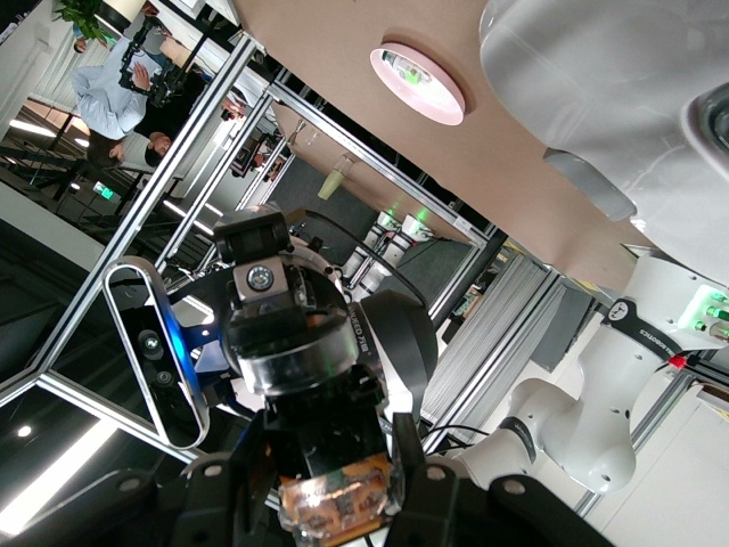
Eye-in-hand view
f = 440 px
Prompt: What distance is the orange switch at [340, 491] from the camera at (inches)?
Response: ~5.1 in

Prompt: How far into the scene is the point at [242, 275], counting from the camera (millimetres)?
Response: ~151 mm

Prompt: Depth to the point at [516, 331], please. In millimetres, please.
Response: ~1456 mm

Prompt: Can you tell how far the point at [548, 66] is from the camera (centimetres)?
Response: ~19.4 cm

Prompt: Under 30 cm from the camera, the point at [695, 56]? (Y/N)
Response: Y

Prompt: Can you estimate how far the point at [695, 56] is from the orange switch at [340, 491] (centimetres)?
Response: ~17.7 cm

